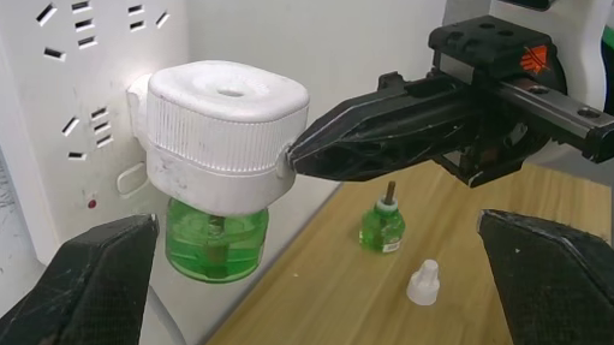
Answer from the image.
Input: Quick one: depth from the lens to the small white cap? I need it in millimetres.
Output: 432 mm.
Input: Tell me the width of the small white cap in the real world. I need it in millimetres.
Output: Close to 27 mm.
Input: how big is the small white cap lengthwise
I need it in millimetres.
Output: It comes to about 44 mm.
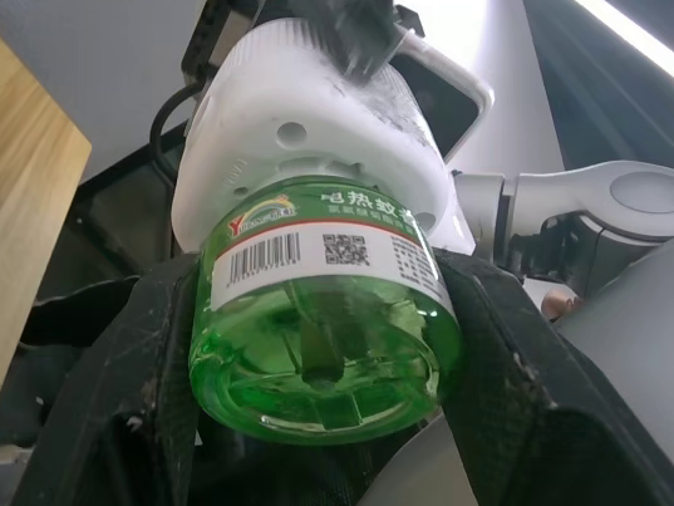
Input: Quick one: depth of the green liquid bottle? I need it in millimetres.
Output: 68 mm.
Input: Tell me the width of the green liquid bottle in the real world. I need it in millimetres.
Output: Close to 38 mm.
